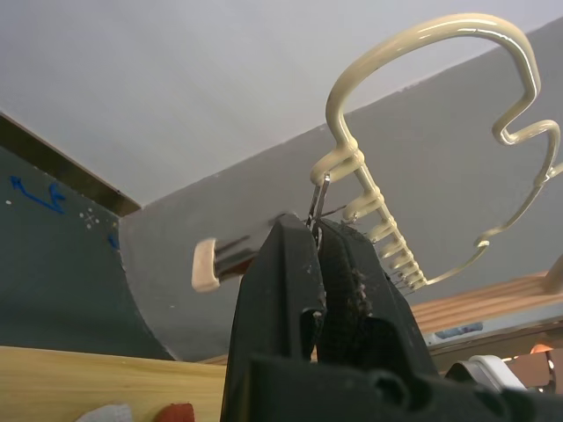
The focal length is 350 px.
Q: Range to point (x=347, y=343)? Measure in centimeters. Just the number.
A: 6.6
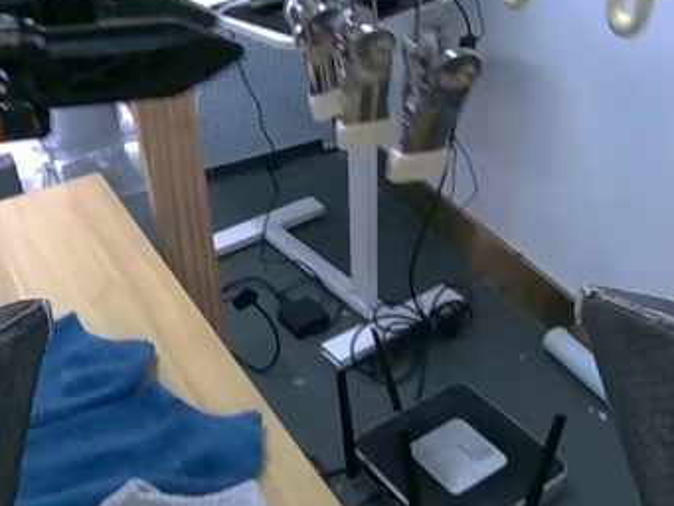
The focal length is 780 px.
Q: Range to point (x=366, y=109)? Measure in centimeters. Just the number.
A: 28.1
